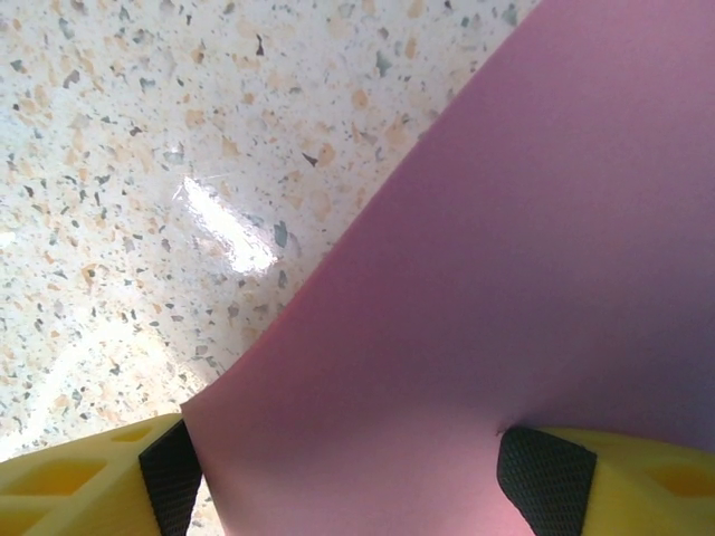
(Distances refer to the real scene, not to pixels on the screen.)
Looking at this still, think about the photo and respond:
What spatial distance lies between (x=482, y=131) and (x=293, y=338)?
0.054m

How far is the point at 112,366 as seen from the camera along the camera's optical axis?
0.110 meters

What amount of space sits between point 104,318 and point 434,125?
3.52 inches

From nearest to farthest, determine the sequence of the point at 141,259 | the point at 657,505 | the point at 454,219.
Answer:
the point at 657,505 < the point at 454,219 < the point at 141,259

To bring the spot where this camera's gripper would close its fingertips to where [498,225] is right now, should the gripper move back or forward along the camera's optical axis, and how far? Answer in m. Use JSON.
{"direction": "back", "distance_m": 0.018}

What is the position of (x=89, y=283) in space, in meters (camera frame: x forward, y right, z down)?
(0.104, -0.064, 0.003)

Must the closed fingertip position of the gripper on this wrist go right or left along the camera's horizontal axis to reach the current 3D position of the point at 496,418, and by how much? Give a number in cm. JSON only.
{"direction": "right", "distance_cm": 2.6}

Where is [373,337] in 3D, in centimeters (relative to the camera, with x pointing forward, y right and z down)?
(8.6, 0.3, 1.3)

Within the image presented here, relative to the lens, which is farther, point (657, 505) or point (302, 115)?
point (302, 115)

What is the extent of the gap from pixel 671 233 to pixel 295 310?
68mm

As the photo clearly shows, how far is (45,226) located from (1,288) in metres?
0.026

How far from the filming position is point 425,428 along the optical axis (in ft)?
0.293

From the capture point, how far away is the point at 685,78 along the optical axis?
0.063m

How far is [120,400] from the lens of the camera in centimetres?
11.3

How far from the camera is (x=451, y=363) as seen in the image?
0.084 metres

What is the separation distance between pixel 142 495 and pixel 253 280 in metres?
0.043

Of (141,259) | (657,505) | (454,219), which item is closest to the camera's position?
(657,505)

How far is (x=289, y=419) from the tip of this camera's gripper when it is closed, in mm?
17

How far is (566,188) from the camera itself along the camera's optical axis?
0.070m

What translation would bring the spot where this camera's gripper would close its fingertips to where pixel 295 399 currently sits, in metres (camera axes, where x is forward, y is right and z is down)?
(0.001, -0.015, -0.007)

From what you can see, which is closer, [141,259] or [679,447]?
[679,447]

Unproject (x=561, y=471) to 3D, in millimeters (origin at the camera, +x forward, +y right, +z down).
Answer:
(76, 36, 35)

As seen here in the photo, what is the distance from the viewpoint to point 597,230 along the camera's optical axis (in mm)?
71

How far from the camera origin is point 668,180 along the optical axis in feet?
0.221

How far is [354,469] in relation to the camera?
0.096 metres

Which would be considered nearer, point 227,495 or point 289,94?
point 289,94

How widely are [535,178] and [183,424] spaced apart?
0.258 ft
